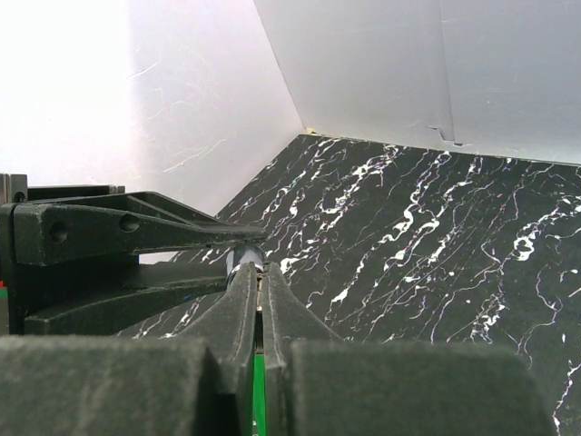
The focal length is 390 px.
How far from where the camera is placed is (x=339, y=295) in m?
0.591

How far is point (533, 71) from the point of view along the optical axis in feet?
1.918

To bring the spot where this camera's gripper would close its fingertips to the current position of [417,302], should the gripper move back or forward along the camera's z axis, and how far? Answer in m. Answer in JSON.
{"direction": "forward", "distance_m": 0.390}

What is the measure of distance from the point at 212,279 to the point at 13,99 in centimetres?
59.7

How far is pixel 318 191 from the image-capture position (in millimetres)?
795

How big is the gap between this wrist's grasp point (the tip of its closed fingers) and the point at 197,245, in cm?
5.4

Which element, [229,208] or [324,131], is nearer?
[229,208]

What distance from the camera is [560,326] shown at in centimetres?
45.3

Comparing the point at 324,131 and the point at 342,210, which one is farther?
the point at 324,131

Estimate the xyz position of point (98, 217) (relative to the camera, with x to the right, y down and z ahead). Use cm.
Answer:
(-8.0, 0.0, 15.8)

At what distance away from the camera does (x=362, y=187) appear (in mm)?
752

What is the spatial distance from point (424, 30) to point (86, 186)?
0.617 metres

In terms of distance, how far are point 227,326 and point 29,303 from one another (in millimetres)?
109

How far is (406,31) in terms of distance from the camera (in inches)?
26.13

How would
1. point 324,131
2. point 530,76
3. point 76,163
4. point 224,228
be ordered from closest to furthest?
1. point 224,228
2. point 530,76
3. point 76,163
4. point 324,131

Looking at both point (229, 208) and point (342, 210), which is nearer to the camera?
point (342, 210)

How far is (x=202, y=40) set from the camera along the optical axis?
0.784 metres

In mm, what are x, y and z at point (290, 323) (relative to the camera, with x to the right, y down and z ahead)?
(0, 24, 88)

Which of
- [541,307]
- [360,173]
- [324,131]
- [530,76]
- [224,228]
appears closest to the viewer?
[224,228]

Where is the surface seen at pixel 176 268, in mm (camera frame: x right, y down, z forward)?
(-61, 27, 207)

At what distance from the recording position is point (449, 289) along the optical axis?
0.535 meters

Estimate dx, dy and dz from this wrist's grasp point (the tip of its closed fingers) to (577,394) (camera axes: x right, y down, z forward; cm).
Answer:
(30.0, 15.5, 25.4)

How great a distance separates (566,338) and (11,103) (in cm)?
81.4

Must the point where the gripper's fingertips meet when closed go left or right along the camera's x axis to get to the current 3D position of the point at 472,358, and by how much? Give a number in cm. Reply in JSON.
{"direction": "right", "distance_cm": 3.3}

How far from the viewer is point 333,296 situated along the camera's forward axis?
1.943ft

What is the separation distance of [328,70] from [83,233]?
2.516 feet

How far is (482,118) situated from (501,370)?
74.3cm
